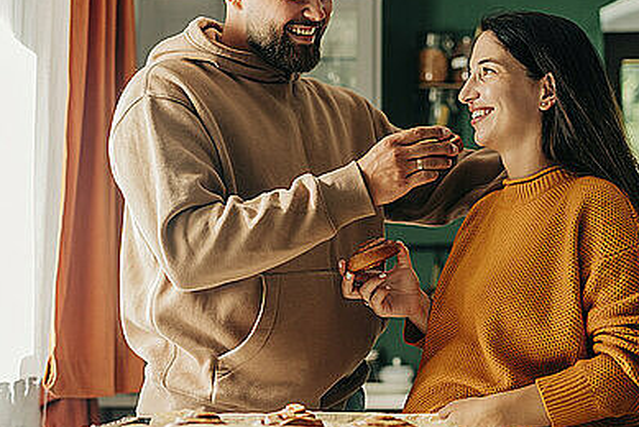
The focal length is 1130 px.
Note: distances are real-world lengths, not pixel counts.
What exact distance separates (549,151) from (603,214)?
0.71ft

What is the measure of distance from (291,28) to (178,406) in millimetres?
678

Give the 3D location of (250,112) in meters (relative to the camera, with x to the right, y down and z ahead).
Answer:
(-0.12, -0.17, 1.94)

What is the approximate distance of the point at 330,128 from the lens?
2.07 m

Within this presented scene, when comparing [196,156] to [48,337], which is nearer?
[196,156]

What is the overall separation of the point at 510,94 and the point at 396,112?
246 cm

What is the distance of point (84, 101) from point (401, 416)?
7.51 feet

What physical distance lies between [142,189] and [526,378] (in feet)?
2.11

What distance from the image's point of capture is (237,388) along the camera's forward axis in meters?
1.80

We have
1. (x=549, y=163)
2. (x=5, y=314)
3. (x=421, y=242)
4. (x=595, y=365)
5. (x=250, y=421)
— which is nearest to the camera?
(x=250, y=421)

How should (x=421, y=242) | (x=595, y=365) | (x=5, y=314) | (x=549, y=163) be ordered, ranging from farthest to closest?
(x=421, y=242)
(x=5, y=314)
(x=549, y=163)
(x=595, y=365)

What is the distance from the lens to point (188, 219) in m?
1.67

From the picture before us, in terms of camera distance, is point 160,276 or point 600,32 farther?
point 600,32

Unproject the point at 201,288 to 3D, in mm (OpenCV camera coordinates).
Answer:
(-177, 112, 1704)

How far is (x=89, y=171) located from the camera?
339 cm

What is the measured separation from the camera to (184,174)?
5.58ft

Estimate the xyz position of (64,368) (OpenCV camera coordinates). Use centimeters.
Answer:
(-71, 43, 317)

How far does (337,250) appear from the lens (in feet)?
6.36

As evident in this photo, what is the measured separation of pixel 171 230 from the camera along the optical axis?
1.68m

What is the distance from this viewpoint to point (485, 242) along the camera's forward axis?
1.86 metres

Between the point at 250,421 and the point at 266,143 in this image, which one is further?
the point at 266,143

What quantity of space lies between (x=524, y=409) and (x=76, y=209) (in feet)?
6.71

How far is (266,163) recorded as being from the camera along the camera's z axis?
1919 millimetres
